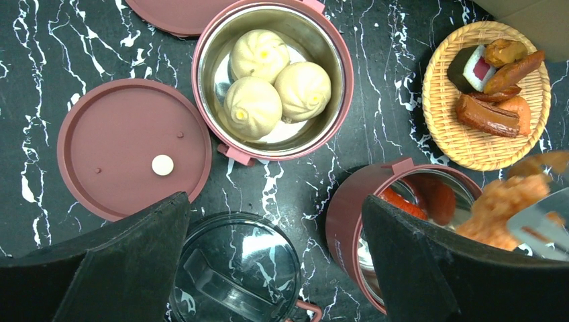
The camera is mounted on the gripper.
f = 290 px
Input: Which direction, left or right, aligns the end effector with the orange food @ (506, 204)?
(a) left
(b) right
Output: (b) right
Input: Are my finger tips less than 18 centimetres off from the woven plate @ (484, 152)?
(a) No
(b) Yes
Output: (a) No
